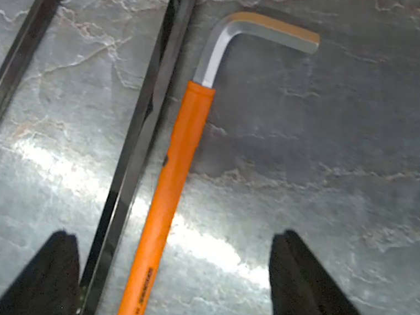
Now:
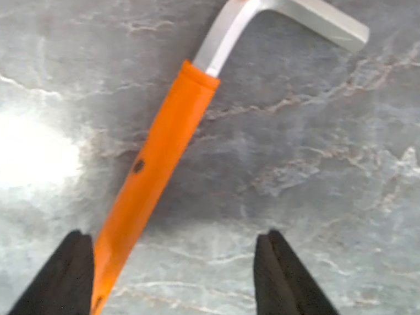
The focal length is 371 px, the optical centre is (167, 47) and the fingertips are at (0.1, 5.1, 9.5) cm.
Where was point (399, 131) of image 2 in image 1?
out of view
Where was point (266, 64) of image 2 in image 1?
[387, 141]
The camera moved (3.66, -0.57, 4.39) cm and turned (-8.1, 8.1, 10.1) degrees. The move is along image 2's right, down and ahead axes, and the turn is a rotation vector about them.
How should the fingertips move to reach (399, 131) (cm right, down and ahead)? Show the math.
Same point in image 1: out of view, so can't triangulate
Depth ≈ 11.6 cm
Right of the camera = (x − centre x) × depth / focal length = (399 − 167) × 11.6 / 371 = 7.3 cm
Down from the camera = (y − centre y) × depth / focal length = (131 − 47) × 11.6 / 371 = 2.6 cm
From the fingertips = (right, down, depth) − fingertips = (7.3, 2.6, 11.6) − (0.1, 5.1, 9.5) = (7.2, -2.5, 2.1) cm
Would closing now pinch that exact spot? no
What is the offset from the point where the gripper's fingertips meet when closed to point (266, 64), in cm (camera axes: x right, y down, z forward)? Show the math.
Same point in image 1: (387, 141)
Lens distortion: small
Without the rotation = (387, 141) rotated by (8.1, -8.1, -10.1) degrees = (326, 51)
Shift in x = 326 − 266 = 60 px
Pixels from centre = 326 − 167 = 159 px
Depth = (focal length × move right − pixels from centre × move ahead) / shift = (371 × 3.66 − 159 × 4.39) / 60 = (1357.86 − 698.01) / 60 = 659.85 / 60 = 11.0 cm
Right of the camera = (x − centre x) × depth / focal length = (266 − 167) × 11.0 / 371 = 2.9 cm
Down from the camera = (y − centre y) × depth / focal length = (64 − 47) × 11.0 / 371 = 0.5 cm
From the fingertips = (right, down, depth) − fingertips = (2.9, 0.5, 11.0) − (0.1, 5.1, 9.5) = (2.8, -4.6, 1.5) cm
Would closing now pinch that exact spot? no
